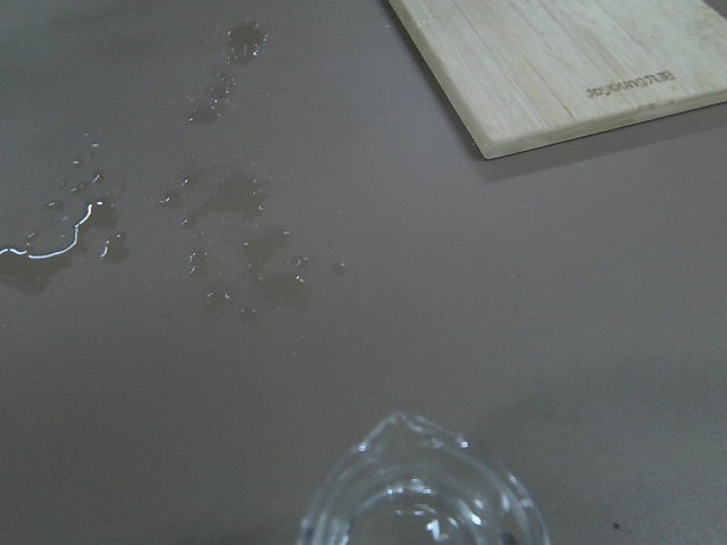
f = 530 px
How far off is the spot at x=700, y=152 from whoever took this picture? about 36.0 cm
Depth reading at the spot at x=294, y=416? about 26.5 cm
Out of the spot at x=633, y=522 and the spot at x=5, y=310, which one is the farther away? the spot at x=5, y=310
does the camera sit more than 70 cm from the spot at x=148, y=277 no
What's the depth to the spot at x=424, y=38? about 41.4 cm
So how far is the spot at x=700, y=152 from the spot at x=424, y=38? about 21.7 cm
